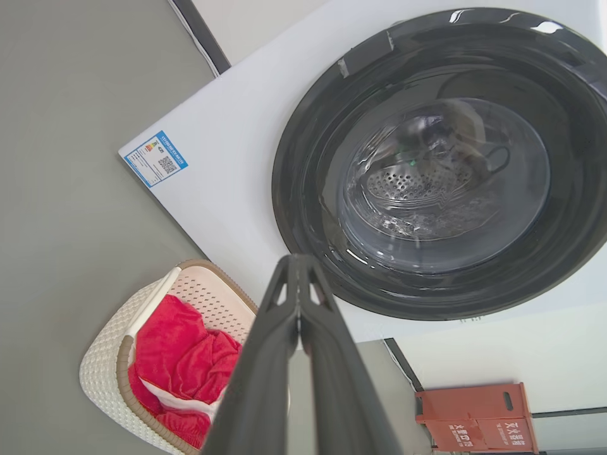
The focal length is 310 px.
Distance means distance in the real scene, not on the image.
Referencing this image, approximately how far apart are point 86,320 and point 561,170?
0.726 m

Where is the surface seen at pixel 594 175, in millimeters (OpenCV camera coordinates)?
(388, -70, 406)

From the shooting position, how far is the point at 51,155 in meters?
0.512

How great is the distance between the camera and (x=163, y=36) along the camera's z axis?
2.945ft

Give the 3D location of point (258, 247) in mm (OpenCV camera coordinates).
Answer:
(-91, 41, 637)

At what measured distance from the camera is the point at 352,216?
0.564 meters

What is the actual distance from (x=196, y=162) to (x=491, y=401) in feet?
6.593

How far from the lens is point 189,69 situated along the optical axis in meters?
0.942

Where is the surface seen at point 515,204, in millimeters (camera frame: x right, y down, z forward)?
(331, -36, 485)

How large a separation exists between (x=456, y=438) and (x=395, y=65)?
86.37 inches

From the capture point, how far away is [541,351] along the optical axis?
4.882 ft

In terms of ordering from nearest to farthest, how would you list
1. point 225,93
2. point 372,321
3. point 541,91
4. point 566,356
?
point 541,91 → point 225,93 → point 372,321 → point 566,356

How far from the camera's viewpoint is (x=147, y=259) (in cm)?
59.6

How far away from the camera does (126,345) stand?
1.165 feet

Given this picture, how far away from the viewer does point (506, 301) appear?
0.548 m

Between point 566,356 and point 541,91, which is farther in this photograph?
point 566,356

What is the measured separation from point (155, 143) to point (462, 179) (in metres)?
0.531

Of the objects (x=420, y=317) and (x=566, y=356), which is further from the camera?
(x=566, y=356)

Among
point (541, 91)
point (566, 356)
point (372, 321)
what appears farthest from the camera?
point (566, 356)

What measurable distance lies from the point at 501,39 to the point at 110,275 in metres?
0.650

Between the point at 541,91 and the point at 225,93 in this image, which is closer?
the point at 541,91

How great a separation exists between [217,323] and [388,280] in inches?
13.37

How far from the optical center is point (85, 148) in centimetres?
56.9
